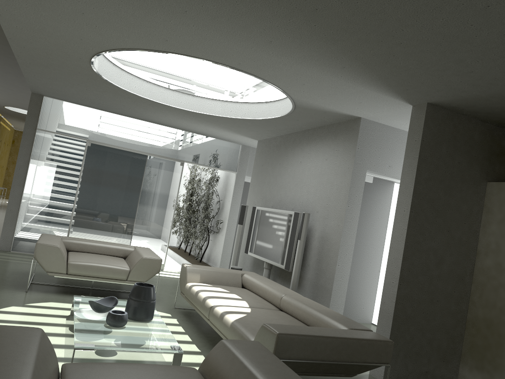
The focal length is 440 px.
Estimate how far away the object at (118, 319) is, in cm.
370.2
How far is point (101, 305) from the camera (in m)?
3.96
